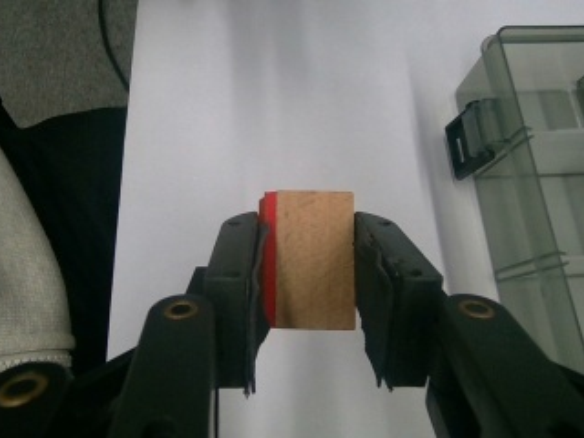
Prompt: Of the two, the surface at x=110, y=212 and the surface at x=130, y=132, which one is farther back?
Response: Probably the surface at x=110, y=212.

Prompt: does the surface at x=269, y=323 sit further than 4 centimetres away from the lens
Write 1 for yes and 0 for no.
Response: 1

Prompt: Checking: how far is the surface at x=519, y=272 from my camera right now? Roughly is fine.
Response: About 16 centimetres.

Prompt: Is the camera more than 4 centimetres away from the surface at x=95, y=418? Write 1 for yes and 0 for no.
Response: 1

